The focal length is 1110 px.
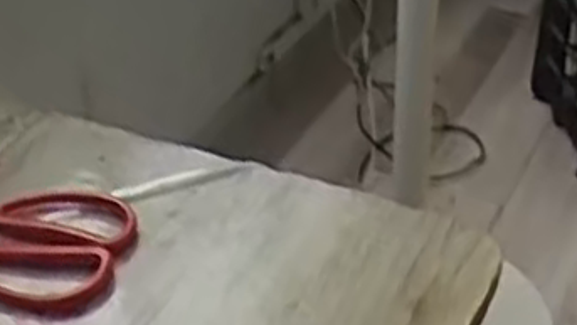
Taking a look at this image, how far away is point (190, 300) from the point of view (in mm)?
622

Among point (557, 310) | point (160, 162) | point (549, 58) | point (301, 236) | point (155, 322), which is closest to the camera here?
point (155, 322)

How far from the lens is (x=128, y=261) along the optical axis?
0.65 m

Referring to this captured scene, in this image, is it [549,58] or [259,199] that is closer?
[259,199]

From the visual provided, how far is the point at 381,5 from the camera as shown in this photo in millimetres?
1769

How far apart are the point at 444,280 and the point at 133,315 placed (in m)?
0.17

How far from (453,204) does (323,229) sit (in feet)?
3.20

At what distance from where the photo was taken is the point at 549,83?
1799mm

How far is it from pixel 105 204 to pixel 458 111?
114.9cm

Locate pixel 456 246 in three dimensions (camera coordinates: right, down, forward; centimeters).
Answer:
(9.6, 4.8, 64.2)

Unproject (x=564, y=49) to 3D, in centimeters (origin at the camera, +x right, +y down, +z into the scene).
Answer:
(42.3, -17.3, 173.0)

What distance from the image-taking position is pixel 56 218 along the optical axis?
2.256ft

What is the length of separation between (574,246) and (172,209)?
926 millimetres

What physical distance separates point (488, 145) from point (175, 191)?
108.0cm

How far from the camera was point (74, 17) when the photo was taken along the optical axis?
183.7cm

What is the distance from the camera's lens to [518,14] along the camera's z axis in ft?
6.75

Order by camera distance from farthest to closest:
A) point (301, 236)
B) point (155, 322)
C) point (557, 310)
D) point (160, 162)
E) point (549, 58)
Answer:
1. point (549, 58)
2. point (557, 310)
3. point (160, 162)
4. point (301, 236)
5. point (155, 322)

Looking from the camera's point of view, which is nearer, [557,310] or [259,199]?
[259,199]

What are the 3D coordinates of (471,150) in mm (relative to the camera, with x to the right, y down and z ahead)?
(279, -18, 1712)

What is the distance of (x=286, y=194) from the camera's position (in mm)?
695

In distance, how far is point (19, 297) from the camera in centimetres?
63.5

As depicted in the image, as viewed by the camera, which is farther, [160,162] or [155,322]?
[160,162]

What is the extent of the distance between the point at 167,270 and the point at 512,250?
96.7 cm
